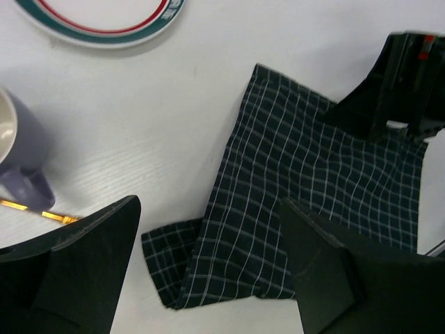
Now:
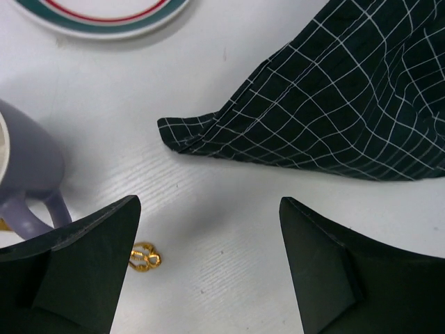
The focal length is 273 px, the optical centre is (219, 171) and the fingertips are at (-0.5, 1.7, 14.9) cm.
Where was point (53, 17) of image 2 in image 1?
[49, 22]
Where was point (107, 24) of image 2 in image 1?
[97, 34]
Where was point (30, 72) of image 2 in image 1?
[24, 66]
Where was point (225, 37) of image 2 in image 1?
[197, 57]
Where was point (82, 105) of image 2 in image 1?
[68, 100]
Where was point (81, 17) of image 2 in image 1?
[74, 25]
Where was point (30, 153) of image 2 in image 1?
[28, 136]
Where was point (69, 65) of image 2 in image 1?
[59, 65]
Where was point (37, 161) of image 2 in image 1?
[31, 143]
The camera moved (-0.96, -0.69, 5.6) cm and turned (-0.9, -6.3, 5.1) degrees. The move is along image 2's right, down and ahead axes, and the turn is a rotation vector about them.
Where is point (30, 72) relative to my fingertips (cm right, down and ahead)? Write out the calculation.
Match in image 1: (24, 66)
Lens distortion: small
Without the rotation = (24, 66) rotated by (0.9, 6.3, -5.1) degrees = (57, 84)
Shift in x = 57 - 30 = 27 px
Pixels from centre = 57 - 219 = -162 px
Depth = (focal length · move right - pixels from centre · move ahead) / shift = (273 · (-0.96) - (-162) · 5.6) / 27 = (-262.08 - (-907.2)) / 27 = 645.12 / 27 = 23.9 cm
Right of the camera ≈ -16.8 cm
Down from the camera ≈ -8.8 cm
Offset = (right, down, depth) - fingertips = (-16.8, -8.8, 23.9) - (-0.5, 1.7, 14.9) = (-16.3, -10.5, 9.0) cm
Between the fingers? no
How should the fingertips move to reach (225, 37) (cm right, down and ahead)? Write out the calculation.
Match in image 1: (197, 57)
Lens distortion: small
Without the rotation = (197, 57) rotated by (0.9, 6.3, -5.1) degrees = (217, 54)
Shift in y = 54 - 37 = 17 px
Pixels from centre = 54 - 171 = -117 px
Depth = (focal length · move down - pixels from centre · move ahead) / shift = (273 · (-0.69) - (-117) · 5.6) / 17 = (-188.37 - (-655.2)) / 17 = 466.83 / 17 = 27.5 cm
Right of the camera = (x - centre x) · depth / focal length = (225 - 219) · 27.5 / 273 = 0.6 cm
Down from the camera = (y - centre y) · depth / focal length = (37 - 171) · 27.5 / 273 = -13.5 cm
Offset = (right, down, depth) - fingertips = (0.6, -13.5, 27.5) - (-0.5, 1.7, 14.9) = (1.1, -15.2, 12.6) cm
Between the fingers? no
